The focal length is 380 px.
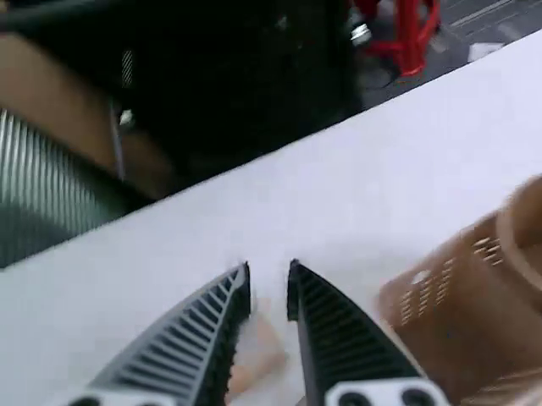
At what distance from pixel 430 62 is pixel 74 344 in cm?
121.0

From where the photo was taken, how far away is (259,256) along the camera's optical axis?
1.266 ft

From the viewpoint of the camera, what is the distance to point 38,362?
0.391m

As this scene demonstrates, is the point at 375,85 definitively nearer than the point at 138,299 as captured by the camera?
No

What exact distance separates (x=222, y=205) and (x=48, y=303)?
214 mm

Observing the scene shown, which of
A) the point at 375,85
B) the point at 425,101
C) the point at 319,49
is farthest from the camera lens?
the point at 375,85

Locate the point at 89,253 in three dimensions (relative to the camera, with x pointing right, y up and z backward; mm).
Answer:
(-194, -61, -433)

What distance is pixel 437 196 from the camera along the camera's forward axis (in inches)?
14.45

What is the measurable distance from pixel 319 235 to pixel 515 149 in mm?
203

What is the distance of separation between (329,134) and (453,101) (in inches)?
5.18

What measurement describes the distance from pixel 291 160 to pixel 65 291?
284 mm

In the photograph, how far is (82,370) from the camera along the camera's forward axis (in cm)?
37.7

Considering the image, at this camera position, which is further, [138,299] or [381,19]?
[381,19]

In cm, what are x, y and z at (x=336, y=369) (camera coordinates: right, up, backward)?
(1.7, -3.9, -8.9)

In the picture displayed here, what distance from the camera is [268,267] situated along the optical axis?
0.379 m

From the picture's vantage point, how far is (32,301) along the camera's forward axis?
0.423m

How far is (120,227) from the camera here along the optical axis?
1.430ft

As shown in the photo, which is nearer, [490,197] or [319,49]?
[490,197]

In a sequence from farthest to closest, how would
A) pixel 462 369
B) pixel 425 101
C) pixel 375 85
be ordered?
pixel 375 85, pixel 425 101, pixel 462 369

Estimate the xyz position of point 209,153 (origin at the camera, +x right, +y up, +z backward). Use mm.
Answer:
(-103, 87, -740)

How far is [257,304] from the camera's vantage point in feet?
1.199

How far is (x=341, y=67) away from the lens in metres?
0.644

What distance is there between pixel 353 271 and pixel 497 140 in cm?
19.1
